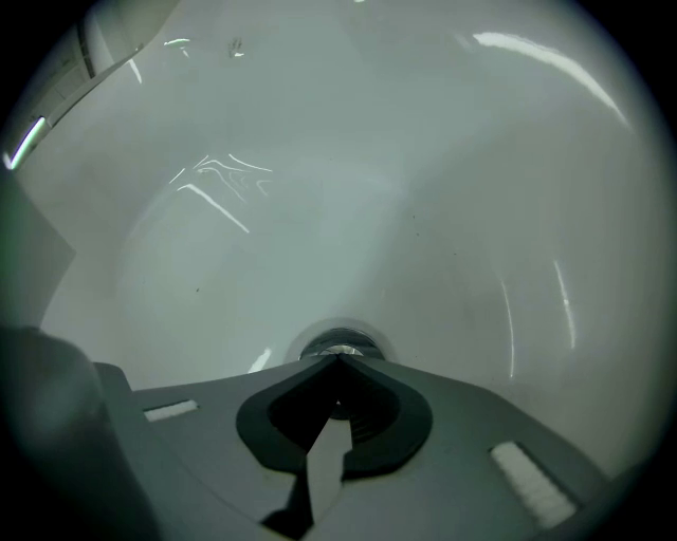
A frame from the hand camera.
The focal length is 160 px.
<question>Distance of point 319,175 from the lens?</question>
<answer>about 164 mm</answer>
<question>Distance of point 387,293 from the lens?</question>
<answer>about 150 mm</answer>
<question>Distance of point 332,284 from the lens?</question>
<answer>about 161 mm</answer>
